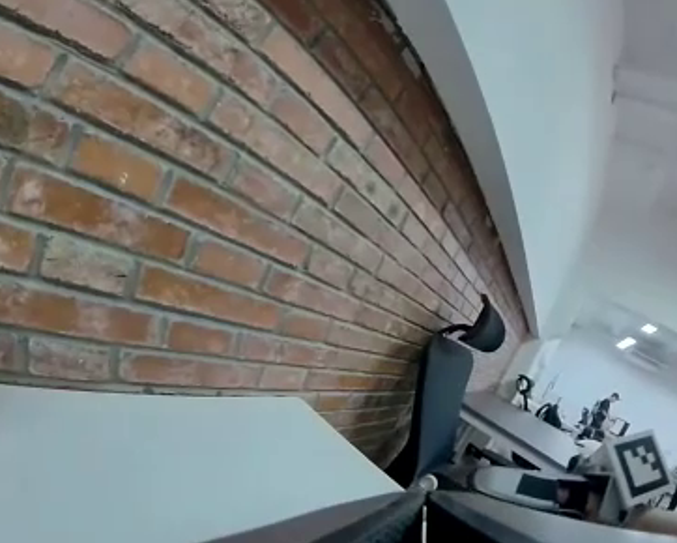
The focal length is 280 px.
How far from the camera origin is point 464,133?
0.600 meters

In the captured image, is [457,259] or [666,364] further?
[666,364]

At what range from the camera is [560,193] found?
99.1 cm

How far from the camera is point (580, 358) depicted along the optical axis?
3432mm

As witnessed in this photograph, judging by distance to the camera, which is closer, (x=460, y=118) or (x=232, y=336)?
(x=232, y=336)

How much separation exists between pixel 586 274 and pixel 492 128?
2.762 metres

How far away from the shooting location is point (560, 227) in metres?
1.184

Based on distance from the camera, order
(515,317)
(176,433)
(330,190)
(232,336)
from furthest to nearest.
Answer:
(515,317), (330,190), (232,336), (176,433)

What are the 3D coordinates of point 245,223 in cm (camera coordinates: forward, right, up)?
(44.3, -13.7, 7.2)

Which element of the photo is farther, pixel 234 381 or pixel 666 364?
pixel 666 364

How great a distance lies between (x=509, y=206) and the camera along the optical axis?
0.737m

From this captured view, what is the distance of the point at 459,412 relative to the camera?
963mm

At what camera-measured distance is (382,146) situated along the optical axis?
0.559 meters

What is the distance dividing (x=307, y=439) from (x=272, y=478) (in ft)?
0.412

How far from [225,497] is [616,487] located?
416 millimetres

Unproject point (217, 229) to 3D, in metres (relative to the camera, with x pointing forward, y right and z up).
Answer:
(0.418, -0.170, 0.063)

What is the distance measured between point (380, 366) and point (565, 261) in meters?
1.827

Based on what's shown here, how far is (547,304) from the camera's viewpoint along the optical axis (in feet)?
5.684

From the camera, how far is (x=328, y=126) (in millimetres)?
476

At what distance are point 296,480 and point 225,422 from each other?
149 mm

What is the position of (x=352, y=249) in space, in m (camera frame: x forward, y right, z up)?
(0.592, 0.028, 0.044)

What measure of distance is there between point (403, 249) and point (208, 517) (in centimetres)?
63.4

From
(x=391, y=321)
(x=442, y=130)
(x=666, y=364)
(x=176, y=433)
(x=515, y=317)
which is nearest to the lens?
(x=176, y=433)
